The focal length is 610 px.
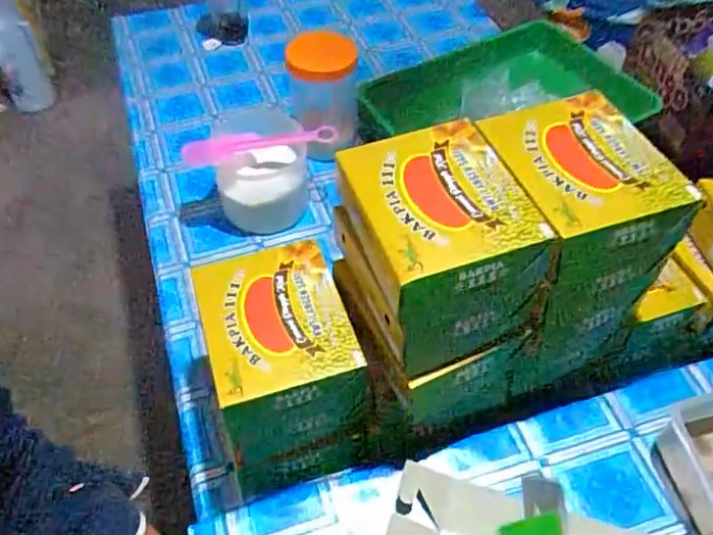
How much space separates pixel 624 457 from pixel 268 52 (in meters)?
0.860

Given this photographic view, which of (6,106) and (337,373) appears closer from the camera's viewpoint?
(337,373)

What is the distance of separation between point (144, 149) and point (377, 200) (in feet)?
1.926

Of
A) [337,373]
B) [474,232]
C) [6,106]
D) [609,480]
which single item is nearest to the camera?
[474,232]

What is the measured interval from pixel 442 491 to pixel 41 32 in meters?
2.012

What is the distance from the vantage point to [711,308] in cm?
61.6

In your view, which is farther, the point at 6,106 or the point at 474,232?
the point at 6,106

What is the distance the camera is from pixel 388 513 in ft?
1.829

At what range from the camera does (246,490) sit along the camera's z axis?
2.009 ft

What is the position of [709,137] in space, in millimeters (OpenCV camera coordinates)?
(655, -241, 1150)

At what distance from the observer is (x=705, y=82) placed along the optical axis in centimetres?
123.6

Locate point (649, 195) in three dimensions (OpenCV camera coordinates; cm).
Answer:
(23.0, -5.6, 48.5)

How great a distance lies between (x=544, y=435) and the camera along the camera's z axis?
1.998 feet

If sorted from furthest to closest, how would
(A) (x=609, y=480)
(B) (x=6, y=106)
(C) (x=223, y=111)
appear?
(B) (x=6, y=106) → (C) (x=223, y=111) → (A) (x=609, y=480)

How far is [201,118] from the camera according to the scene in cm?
99.8

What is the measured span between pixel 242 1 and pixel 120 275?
1.110 m

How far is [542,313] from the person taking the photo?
0.522m

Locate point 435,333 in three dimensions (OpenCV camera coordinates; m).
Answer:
(0.062, 0.053, 0.487)

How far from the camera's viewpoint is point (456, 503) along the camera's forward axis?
22.23 inches

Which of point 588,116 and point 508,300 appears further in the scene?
point 588,116

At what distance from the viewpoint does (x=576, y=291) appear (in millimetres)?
516

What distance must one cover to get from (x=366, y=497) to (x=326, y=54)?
1.793 ft

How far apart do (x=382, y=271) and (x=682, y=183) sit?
248 millimetres
